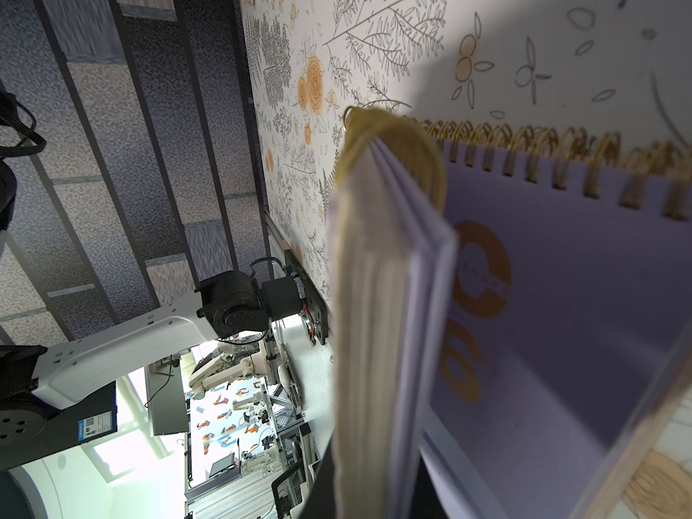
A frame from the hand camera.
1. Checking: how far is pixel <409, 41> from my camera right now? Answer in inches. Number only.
6.1
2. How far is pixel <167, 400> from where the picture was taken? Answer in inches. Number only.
36.7
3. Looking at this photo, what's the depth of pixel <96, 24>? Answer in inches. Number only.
19.6
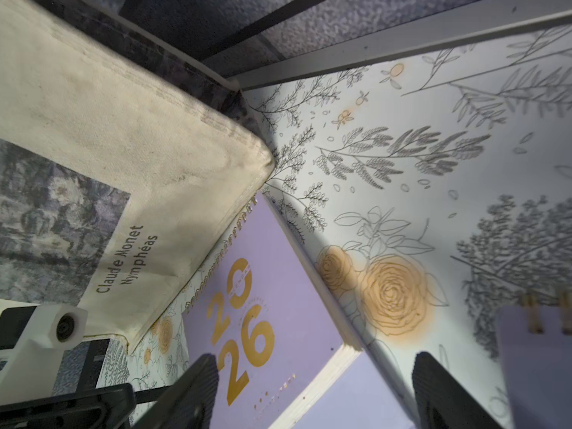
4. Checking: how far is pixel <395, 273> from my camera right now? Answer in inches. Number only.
5.1
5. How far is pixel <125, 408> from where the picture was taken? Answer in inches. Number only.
6.3
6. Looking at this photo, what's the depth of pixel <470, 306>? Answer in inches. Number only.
4.1
